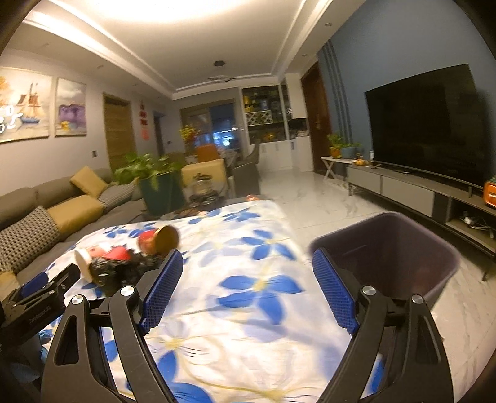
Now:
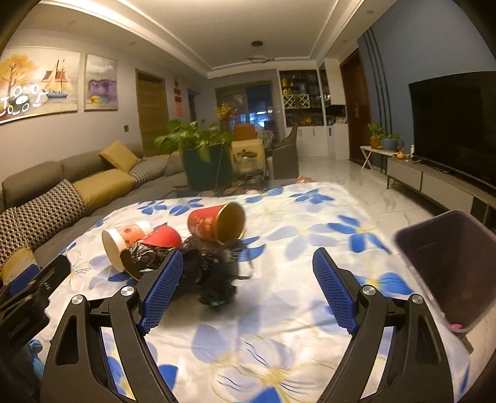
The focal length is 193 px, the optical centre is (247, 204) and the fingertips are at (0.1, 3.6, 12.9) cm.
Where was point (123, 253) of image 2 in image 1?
[90, 267]
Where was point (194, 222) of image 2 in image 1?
[141, 241]
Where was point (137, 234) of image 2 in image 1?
[99, 252]
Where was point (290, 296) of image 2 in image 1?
[194, 291]
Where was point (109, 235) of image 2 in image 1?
[80, 254]
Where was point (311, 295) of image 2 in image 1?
[207, 291]
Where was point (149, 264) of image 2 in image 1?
[104, 271]
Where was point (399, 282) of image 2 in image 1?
[288, 282]
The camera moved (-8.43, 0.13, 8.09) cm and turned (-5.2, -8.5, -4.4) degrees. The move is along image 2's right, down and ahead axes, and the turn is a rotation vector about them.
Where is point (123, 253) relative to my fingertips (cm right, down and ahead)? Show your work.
Match in image 1: (90, 267)
Lens distortion: too large to triangulate
Depth by eye ≈ 20.6 cm
Right of the camera ≈ -16.1 cm
Down from the camera ≈ 6.5 cm
From the fingertips = (right, down, depth) - fingertips = (-16.1, 6.5, 20.6) - (0.1, 3.6, 12.9) = (-16.2, 2.9, 7.7) cm
Would the fingertips close on that exact spot? no
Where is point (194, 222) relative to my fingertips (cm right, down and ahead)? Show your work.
Match in image 1: (141, 241)
Lens distortion: too large to triangulate
Depth by eye ≈ 29.8 cm
Right of the camera ≈ -8.5 cm
Down from the camera ≈ 2.9 cm
From the fingertips = (right, down, depth) - fingertips = (-8.5, 2.9, 29.8) - (0.1, 3.6, 12.9) = (-8.6, -0.7, 16.9) cm
Would the fingertips close on that exact spot? no
